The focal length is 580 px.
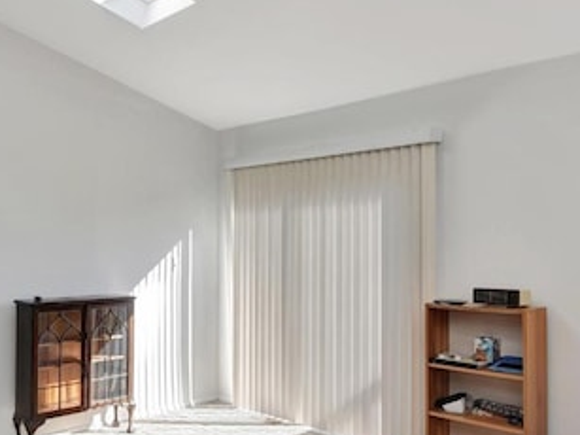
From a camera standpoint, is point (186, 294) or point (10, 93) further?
point (186, 294)

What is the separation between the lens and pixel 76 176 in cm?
430

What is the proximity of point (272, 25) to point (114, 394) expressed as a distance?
2.80m

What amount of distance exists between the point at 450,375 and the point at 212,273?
2344mm

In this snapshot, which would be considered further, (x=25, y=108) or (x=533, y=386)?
(x=25, y=108)

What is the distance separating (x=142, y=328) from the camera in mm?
4660

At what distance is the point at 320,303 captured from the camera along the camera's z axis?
4501 mm

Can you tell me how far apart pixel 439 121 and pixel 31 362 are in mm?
3124

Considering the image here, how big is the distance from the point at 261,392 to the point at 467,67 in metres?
2.99

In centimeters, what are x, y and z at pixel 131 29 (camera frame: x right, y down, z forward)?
(-103, -121, 371)

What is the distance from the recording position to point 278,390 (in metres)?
4.72

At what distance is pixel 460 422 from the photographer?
361 cm

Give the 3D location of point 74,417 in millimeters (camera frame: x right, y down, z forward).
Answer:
(-1635, 1510, 4231)

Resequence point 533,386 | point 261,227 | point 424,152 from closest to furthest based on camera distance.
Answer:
1. point 533,386
2. point 424,152
3. point 261,227

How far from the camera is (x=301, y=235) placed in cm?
463

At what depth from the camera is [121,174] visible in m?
4.59

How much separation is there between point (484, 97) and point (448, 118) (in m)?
0.25

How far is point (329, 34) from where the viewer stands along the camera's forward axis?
11.3 ft

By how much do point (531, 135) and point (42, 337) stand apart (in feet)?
10.9

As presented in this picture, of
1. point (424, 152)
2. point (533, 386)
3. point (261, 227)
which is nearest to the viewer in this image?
point (533, 386)

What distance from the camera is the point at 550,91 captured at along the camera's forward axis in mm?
3420

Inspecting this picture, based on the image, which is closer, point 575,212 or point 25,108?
point 575,212

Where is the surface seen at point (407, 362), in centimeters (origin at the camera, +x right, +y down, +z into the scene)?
(78, 98, 397)
